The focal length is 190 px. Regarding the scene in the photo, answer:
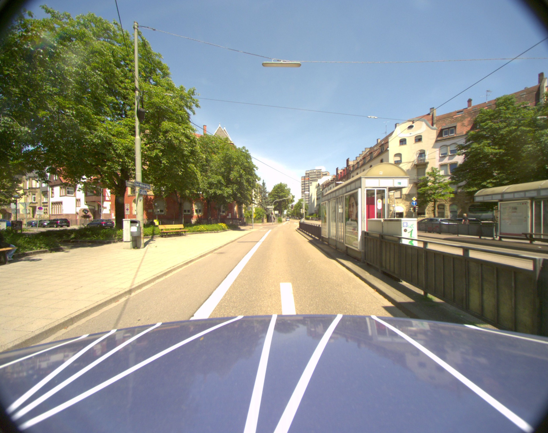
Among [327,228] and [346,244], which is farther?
[327,228]

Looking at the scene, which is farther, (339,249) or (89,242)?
(89,242)

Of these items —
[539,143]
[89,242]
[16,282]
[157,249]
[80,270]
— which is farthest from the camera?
[539,143]

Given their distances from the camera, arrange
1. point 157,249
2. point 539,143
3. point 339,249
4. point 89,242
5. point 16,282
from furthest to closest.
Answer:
point 539,143
point 89,242
point 157,249
point 339,249
point 16,282

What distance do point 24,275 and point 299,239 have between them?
12.7m

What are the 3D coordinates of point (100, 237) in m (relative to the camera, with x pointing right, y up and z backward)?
(-9.83, -1.05, -10.86)

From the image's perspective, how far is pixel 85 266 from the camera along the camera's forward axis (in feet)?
19.9

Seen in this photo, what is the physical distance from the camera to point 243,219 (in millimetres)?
40790

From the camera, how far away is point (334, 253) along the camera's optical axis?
8252 millimetres

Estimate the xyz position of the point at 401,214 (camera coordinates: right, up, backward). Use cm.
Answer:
(2812, 99, -4295)

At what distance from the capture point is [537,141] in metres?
15.1

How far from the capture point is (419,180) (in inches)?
1411

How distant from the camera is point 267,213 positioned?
5604 cm

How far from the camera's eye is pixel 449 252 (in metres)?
8.69

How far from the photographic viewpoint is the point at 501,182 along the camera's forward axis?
1789 cm

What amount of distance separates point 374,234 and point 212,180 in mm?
17674

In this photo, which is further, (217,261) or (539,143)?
(539,143)

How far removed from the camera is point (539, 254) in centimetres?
756

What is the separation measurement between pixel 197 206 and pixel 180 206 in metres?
5.35

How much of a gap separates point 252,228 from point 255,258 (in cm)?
2316

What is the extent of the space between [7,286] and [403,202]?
45.9 m

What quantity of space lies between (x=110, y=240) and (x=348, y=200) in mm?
12269

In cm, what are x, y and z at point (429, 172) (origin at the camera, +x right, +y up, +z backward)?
(2533, 763, -3166)
